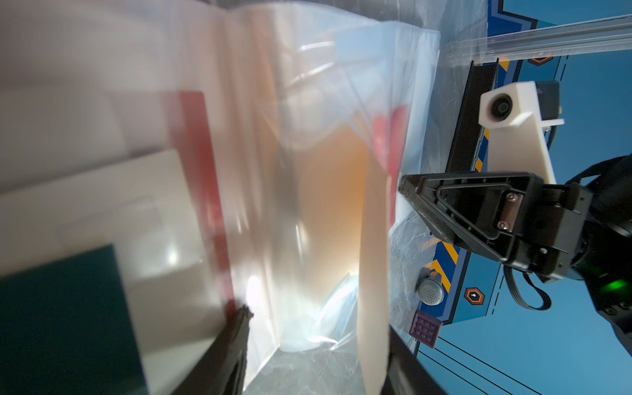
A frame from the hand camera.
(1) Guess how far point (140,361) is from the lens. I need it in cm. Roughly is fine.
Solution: 7 cm
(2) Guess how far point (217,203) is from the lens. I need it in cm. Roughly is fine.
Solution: 8 cm
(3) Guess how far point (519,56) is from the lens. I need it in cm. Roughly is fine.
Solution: 54 cm
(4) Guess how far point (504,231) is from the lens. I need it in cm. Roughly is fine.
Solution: 17 cm
